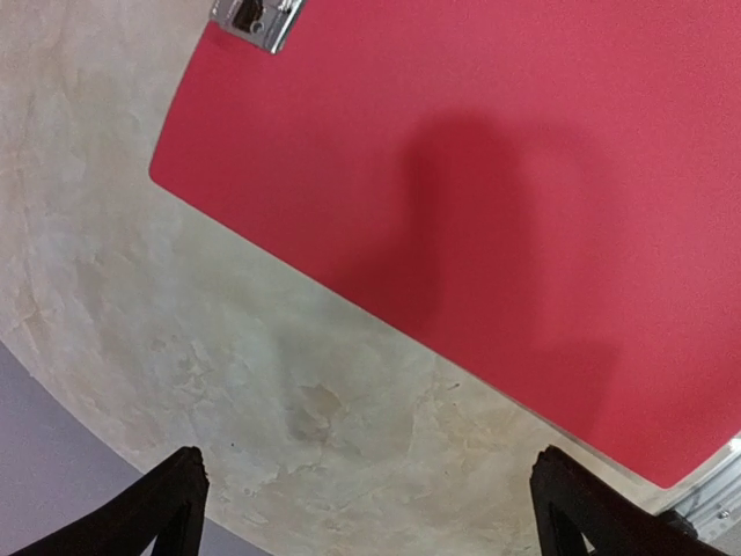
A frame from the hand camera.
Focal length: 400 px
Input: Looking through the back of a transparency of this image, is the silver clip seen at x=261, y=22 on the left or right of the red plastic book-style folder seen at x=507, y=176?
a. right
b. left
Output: a. right
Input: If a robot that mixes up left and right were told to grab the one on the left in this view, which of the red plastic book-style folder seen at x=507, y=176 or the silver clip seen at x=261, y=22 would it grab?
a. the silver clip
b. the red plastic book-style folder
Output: b. the red plastic book-style folder
